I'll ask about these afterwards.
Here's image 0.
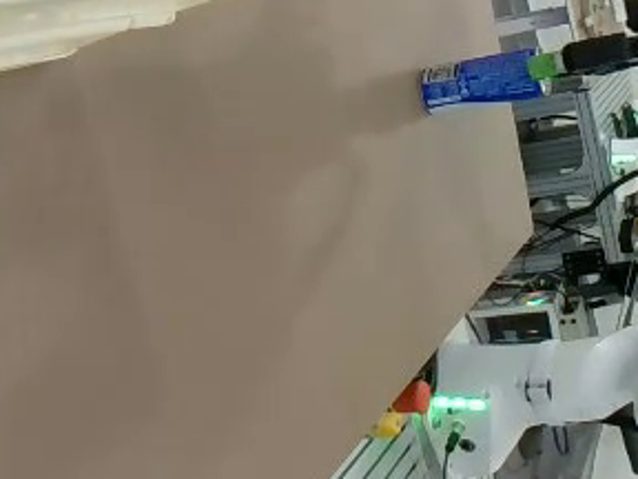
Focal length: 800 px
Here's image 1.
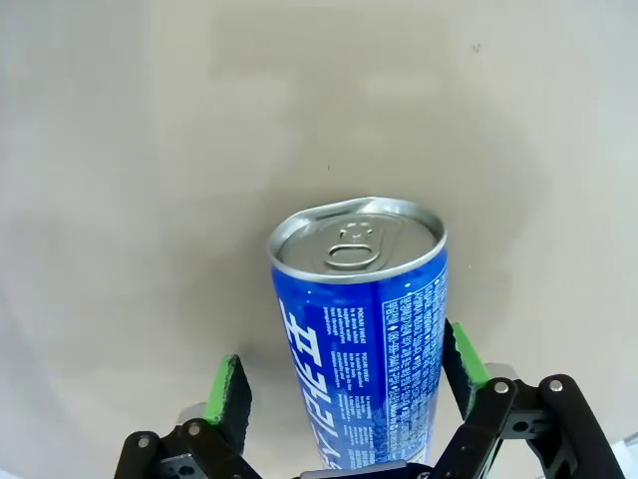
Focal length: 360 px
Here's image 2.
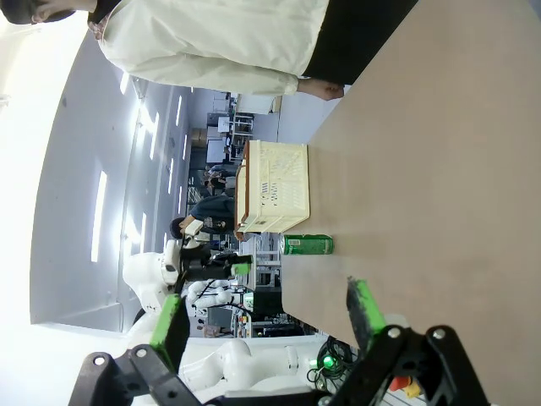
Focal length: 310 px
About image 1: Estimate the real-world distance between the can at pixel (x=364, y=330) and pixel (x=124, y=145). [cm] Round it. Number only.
10
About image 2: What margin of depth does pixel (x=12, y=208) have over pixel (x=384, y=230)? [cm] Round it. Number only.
101
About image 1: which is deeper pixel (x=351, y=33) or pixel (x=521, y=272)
pixel (x=521, y=272)
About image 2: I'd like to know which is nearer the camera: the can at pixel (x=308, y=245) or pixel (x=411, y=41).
pixel (x=411, y=41)
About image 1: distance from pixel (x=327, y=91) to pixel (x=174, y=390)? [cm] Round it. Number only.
15
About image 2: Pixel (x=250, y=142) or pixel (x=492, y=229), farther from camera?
pixel (x=250, y=142)
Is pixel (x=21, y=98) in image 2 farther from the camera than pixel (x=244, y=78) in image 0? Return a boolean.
True
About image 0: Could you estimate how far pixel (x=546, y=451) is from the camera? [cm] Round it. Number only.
414
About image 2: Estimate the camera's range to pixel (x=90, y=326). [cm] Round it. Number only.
254
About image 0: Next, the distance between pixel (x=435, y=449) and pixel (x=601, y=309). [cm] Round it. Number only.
235
